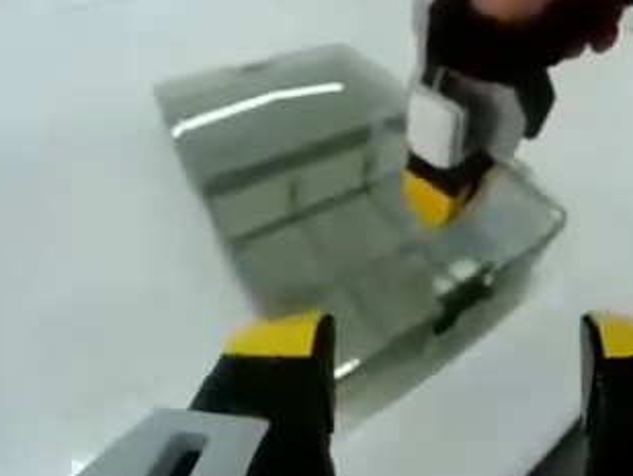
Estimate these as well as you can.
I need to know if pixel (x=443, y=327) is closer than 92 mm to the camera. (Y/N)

N

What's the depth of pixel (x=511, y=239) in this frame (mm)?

233

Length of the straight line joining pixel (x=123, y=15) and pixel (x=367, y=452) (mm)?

466

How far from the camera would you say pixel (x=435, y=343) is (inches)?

8.5

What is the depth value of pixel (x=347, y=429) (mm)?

190

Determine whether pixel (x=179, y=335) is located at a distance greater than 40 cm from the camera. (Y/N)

N

